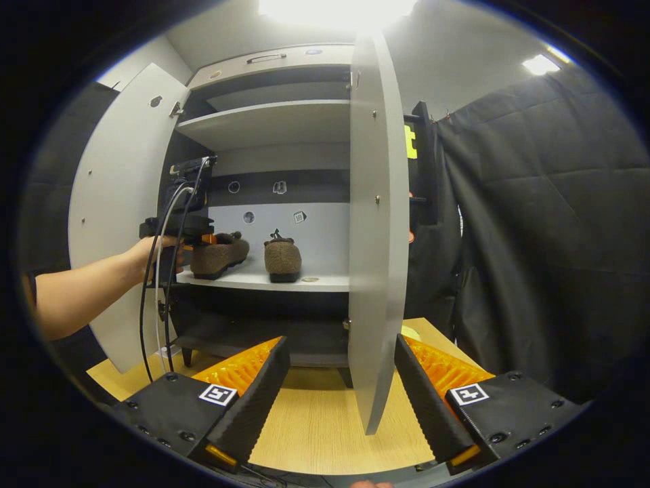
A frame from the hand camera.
Query: Which is at a greater distance from the camera, the spot at pixel (386, 391) or the spot at pixel (470, 136)? Reply in plain English.
Result: Between the spot at pixel (386, 391) and the spot at pixel (470, 136), the one lying at greater depth is the spot at pixel (470, 136).
Query: Find the depth of the spot at pixel (207, 274). Report lengths in inches. Reply in plain English.
Result: The spot at pixel (207, 274) is at a depth of 16.7 in.
Query: Which one is closer up, the spot at pixel (214, 333) or the spot at pixel (449, 276)? Reply in plain English.
Result: From the camera's viewpoint, the closer of the spot at pixel (214, 333) and the spot at pixel (449, 276) is the spot at pixel (214, 333).
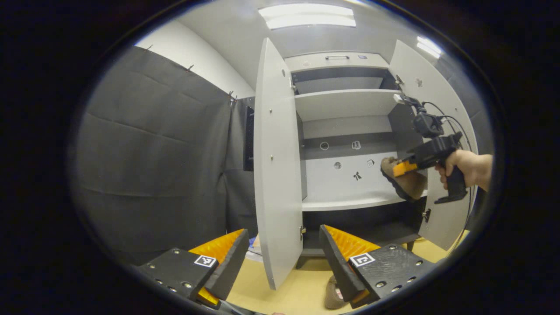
Query: Which is at a greater distance from the camera, the spot at pixel (323, 175) or the spot at pixel (212, 205)? Reply in plain English.
Result: Between the spot at pixel (323, 175) and the spot at pixel (212, 205), the one lying at greater depth is the spot at pixel (212, 205).
Query: Find the depth of the spot at pixel (266, 99). Report lengths in inches. Reply in plain English.
Result: The spot at pixel (266, 99) is at a depth of 9.5 in.
Query: Which one is closer up, the spot at pixel (362, 75) or the spot at pixel (189, 218)? Reply in plain English.
Result: From the camera's viewpoint, the closer of the spot at pixel (362, 75) and the spot at pixel (189, 218) is the spot at pixel (362, 75).
